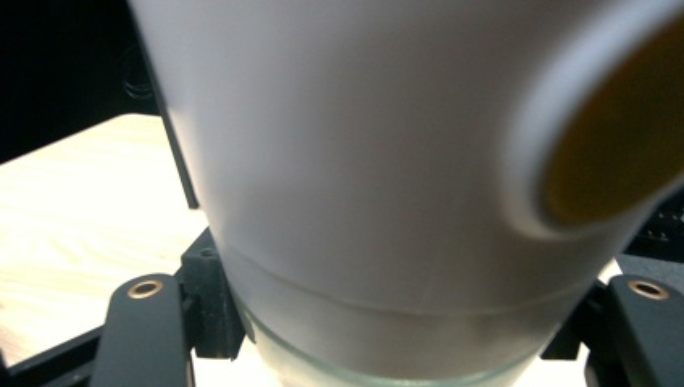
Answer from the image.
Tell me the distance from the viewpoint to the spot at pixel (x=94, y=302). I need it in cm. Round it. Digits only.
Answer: 28
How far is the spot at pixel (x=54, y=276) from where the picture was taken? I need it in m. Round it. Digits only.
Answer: 0.30
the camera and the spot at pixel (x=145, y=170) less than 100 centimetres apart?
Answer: yes
